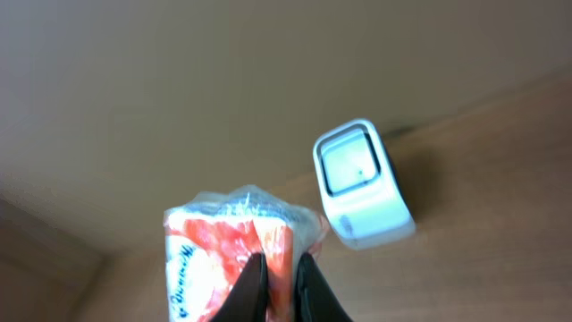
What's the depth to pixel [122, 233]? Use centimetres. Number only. 77.9
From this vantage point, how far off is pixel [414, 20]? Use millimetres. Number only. 328
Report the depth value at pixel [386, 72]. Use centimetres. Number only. 37.6
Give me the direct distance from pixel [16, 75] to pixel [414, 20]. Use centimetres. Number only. 58.0
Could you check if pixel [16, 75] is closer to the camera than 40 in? Yes.
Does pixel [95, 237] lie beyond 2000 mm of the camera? No.
